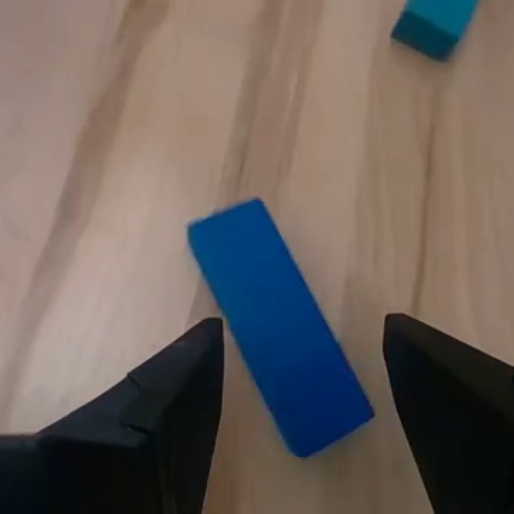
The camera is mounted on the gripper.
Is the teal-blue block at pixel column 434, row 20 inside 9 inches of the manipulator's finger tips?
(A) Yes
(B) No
A
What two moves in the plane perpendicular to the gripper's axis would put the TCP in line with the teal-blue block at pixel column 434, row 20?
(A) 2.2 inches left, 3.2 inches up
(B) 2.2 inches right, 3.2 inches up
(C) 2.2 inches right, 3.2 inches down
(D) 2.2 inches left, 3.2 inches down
B
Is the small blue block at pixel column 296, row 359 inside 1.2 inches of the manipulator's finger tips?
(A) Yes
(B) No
A
